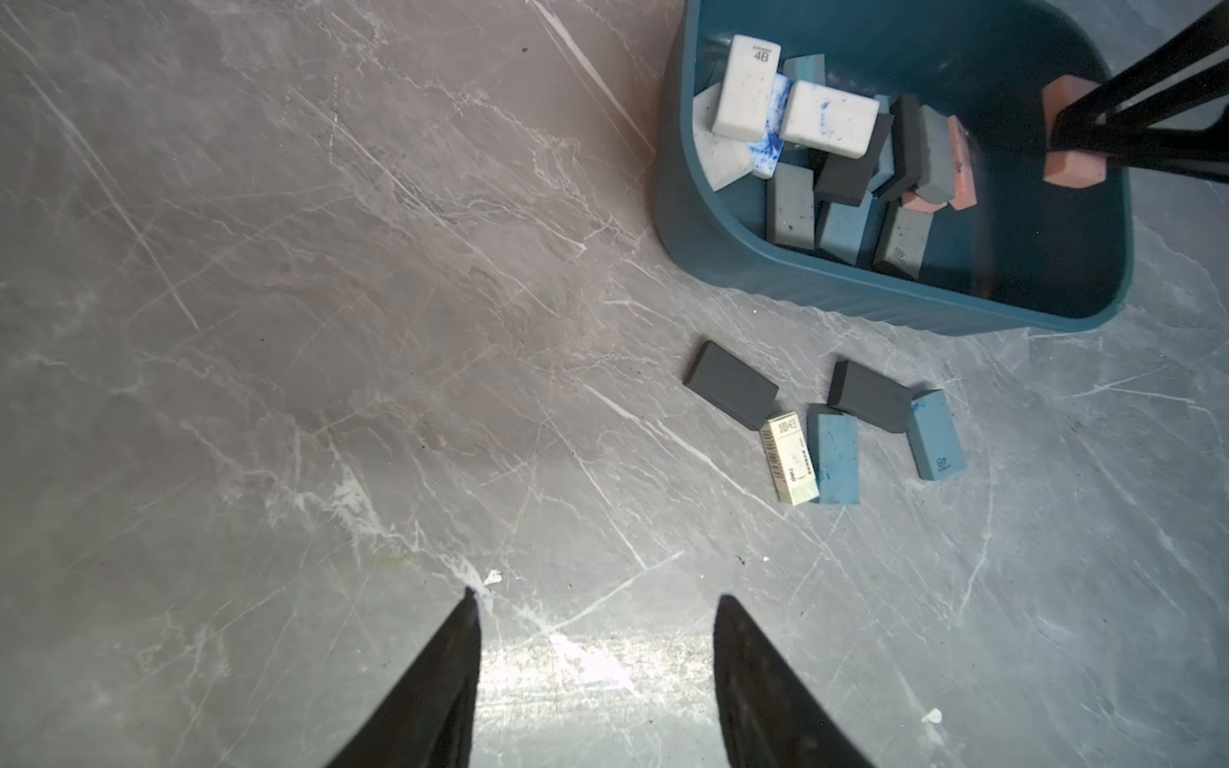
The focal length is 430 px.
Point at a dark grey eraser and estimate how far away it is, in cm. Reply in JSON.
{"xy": [723, 379], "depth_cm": 21.7}
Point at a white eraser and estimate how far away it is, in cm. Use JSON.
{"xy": [740, 121], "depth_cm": 21.0}
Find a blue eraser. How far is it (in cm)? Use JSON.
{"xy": [932, 430], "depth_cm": 24.2}
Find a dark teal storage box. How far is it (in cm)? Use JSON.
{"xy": [1034, 249], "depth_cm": 25.0}
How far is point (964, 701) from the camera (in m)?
0.238
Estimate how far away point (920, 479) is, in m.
0.248
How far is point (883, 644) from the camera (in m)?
0.231
